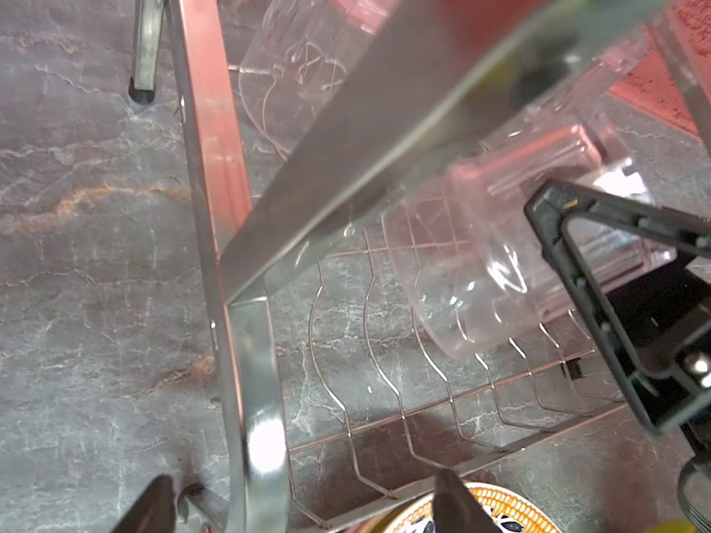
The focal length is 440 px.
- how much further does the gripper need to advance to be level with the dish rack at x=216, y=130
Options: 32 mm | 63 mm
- 63 mm
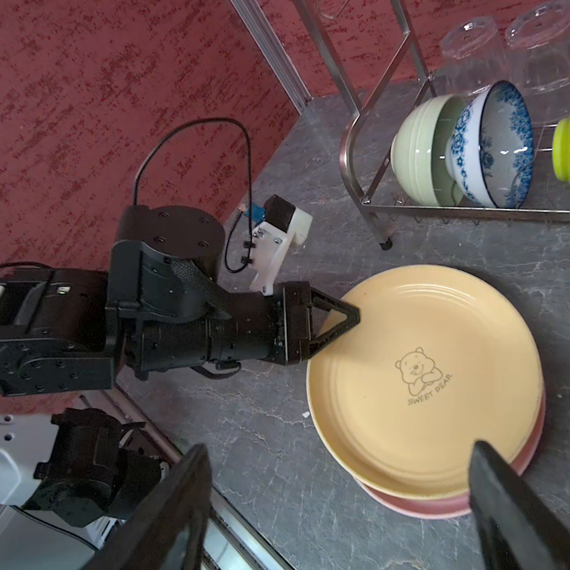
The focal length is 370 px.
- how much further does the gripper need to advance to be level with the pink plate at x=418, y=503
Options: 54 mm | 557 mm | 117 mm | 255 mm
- 117 mm
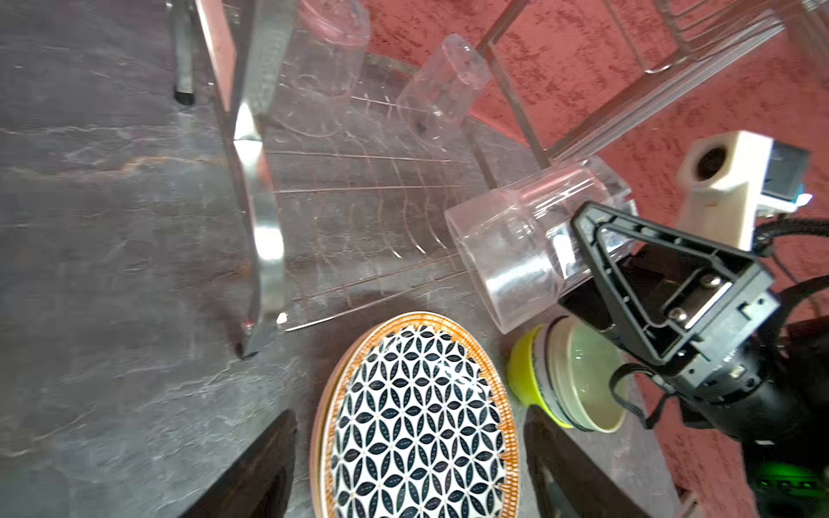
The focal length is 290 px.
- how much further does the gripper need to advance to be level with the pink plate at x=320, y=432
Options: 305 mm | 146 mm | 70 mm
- 70 mm
